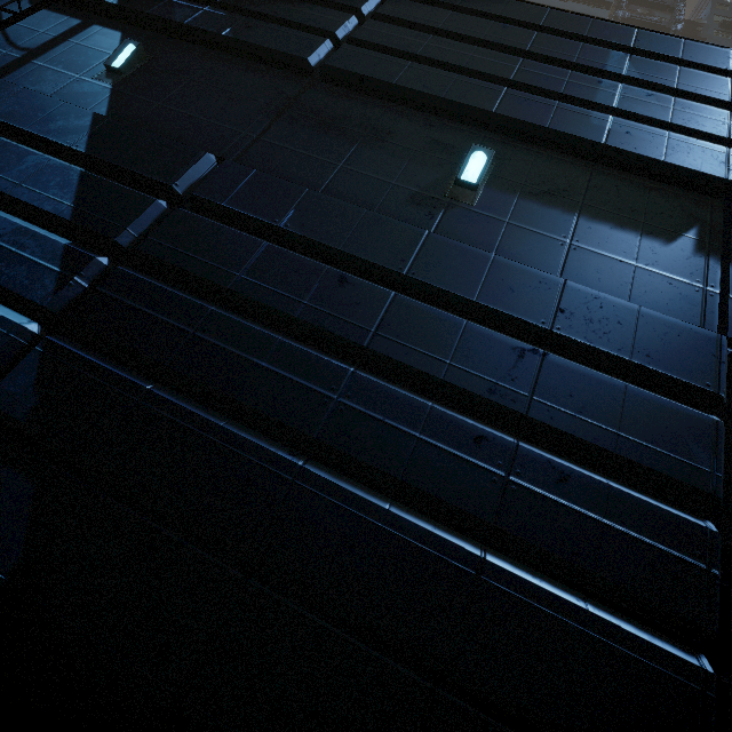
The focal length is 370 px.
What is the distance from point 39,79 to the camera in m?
5.52

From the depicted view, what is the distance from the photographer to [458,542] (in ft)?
8.80

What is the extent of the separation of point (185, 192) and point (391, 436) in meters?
3.80

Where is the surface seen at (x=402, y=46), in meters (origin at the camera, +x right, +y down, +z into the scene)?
(0.57, -5.05, 5.79)

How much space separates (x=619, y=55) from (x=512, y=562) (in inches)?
303

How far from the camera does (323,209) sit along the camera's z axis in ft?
13.6

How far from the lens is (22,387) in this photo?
3.12m

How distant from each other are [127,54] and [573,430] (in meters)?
8.05

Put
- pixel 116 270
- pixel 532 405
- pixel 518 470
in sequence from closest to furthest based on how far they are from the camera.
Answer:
pixel 518 470 → pixel 532 405 → pixel 116 270

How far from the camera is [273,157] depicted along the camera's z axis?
15.9 ft

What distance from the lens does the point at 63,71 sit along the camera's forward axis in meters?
5.63

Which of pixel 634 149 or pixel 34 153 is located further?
pixel 634 149

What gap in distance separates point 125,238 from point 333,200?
229 cm

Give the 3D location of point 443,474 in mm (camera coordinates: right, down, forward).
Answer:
(609, 852, 2885)

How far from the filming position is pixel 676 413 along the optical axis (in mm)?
3156

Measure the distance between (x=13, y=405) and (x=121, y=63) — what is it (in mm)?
5658

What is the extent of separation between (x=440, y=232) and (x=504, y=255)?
0.78m

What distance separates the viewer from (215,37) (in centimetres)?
586

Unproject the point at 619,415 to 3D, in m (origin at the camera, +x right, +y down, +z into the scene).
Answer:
(2.17, 0.43, 3.13)

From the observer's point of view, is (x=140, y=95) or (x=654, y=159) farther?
(x=140, y=95)

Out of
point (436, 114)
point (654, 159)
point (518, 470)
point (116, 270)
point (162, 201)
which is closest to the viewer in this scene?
point (518, 470)

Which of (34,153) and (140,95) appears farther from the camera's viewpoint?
(140,95)

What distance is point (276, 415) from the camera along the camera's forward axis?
306cm
